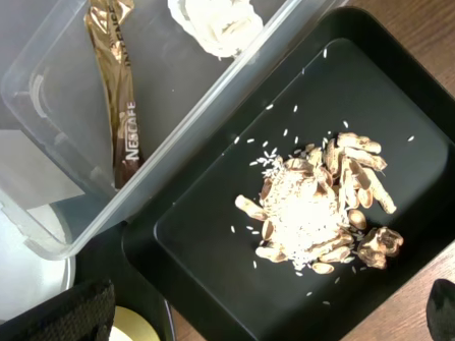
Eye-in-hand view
Is the shiny gold-brown crinkled wrapper near [112, 61] beyond where the jaws end up after a 37 cm advance along their pointing direction? True or false? false
Would a 40 cm advance of the TCP along its approach vector fall short of the black tray near [365, 87]? True or false? false
What's the lateral misalignment of the shiny gold-brown crinkled wrapper near [112, 61] relative to the jaws (cm)? A rough figure will do. Reply in plain English. The lateral move that lines the hand up with the shiny gold-brown crinkled wrapper near [112, 61] is 13 cm to the left.
